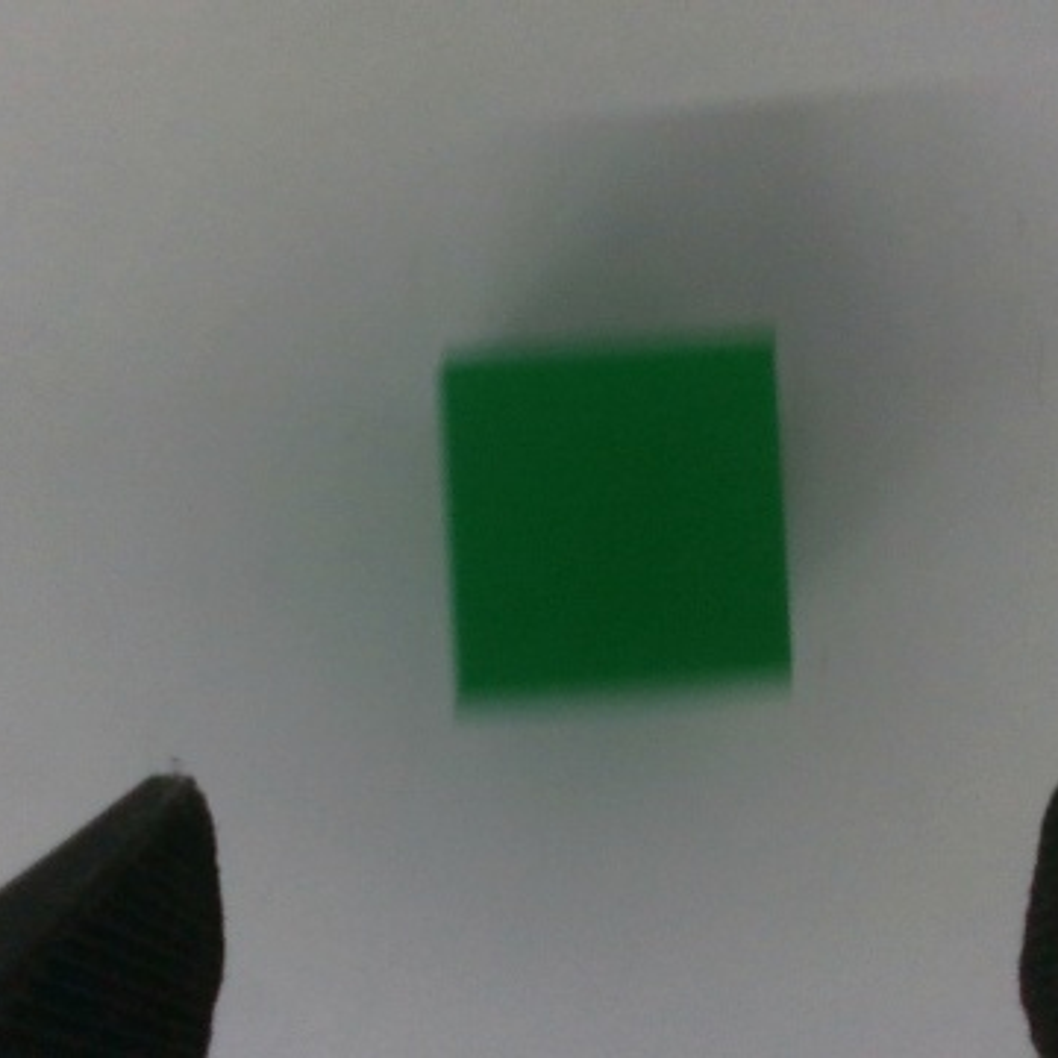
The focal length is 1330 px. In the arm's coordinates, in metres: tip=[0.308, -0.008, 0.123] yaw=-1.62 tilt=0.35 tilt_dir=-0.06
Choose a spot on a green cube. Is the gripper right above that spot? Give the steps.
Green cube: at (612, 436)
Going straight down, the gripper lands at: (584, 692)
Gap right in the picture ≈ 0.003 m
Gap up in the picture ≈ 0.044 m
Picture right, in the arm's axes = (cos(yaw), sin(yaw)) = (cos(-1.62), sin(-1.62)) = (-0.049, -0.999)
Picture up, in the arm's axes = (-sin(yaw), cos(yaw)) = (0.999, -0.049)
Move = gap right × picture right + gap up × picture up = 0.003 × (-0.049, -0.999) + 0.044 × (0.999, -0.049) = (0.044, -0.005) m
New position = tip + move = (0.308, -0.008) + (0.044, -0.005) = (0.352, -0.013) m
Length of the move = √(0.044² + (-0.005)²) = 0.044 m
Lined up (within 0.02 m)? 0.044 ≥ 0.02, so no
